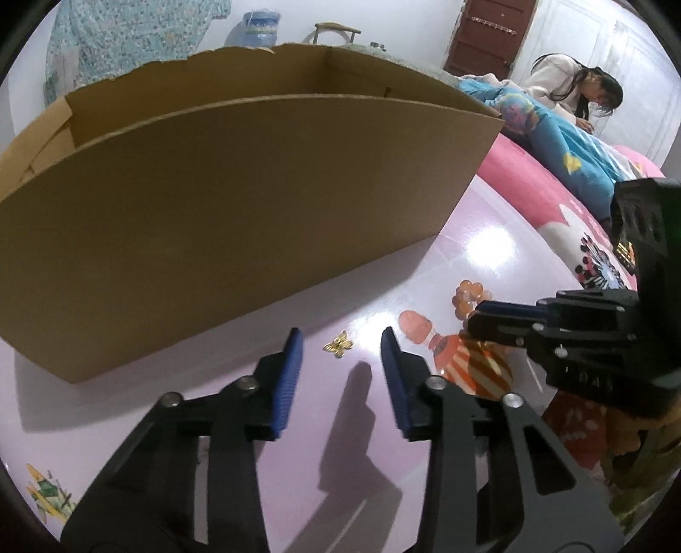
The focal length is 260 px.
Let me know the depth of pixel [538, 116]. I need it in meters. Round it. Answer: Roughly 0.39 m.
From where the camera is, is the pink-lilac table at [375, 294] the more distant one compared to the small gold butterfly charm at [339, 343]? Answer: Yep.
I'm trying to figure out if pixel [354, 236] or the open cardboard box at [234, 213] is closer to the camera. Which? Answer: The open cardboard box at [234, 213].
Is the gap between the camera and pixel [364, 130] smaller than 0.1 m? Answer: Yep.
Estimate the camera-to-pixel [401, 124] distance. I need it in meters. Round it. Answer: Roughly 0.09 m.
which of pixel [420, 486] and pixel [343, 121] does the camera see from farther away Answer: Pixel [420, 486].
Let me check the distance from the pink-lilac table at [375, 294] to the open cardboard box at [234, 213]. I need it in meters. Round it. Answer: Roughly 0.10 m.
